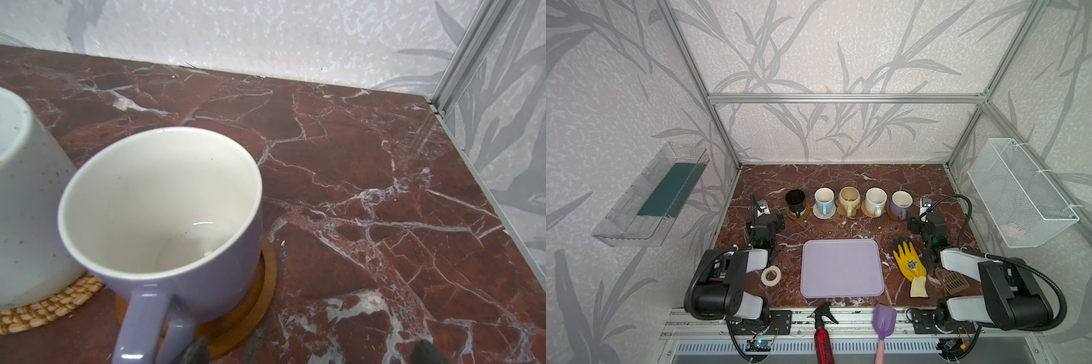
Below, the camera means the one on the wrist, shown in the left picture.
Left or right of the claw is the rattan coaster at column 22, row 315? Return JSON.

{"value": "left"}

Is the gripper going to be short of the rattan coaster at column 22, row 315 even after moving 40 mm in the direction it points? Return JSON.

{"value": true}

